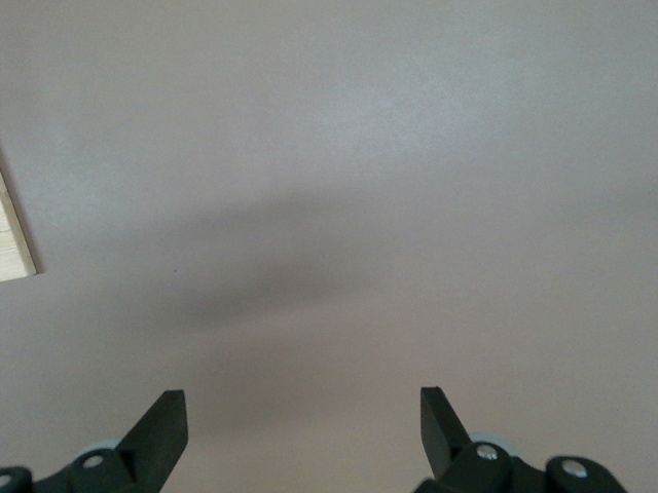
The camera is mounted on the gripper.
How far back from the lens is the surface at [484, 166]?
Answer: 0.49 m
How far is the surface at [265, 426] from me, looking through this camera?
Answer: 0.58 m
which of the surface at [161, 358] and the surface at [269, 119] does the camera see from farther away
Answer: the surface at [161, 358]
